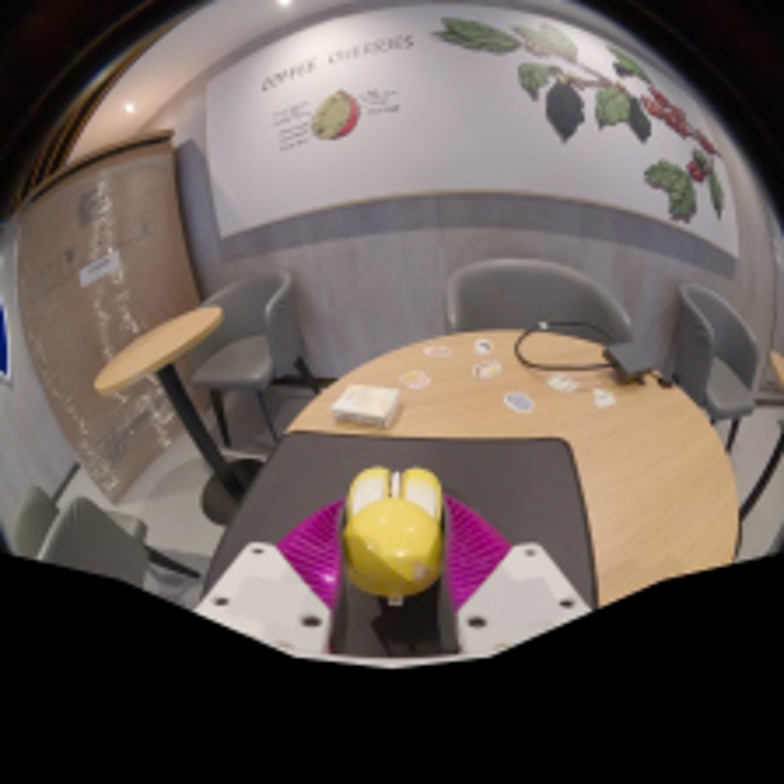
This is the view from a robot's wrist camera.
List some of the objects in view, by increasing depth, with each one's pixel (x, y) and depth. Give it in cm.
1. black mat: [530, 491]; 22.2 cm
2. black power adapter: [628, 362]; 30.6 cm
3. small sticker: [603, 397]; 30.8 cm
4. small sticker: [519, 400]; 32.8 cm
5. small sticker: [561, 383]; 34.2 cm
6. small sticker: [484, 372]; 38.3 cm
7. small sticker: [414, 379]; 38.9 cm
8. gray chair: [488, 295]; 101.5 cm
9. gray chair: [257, 341]; 155.1 cm

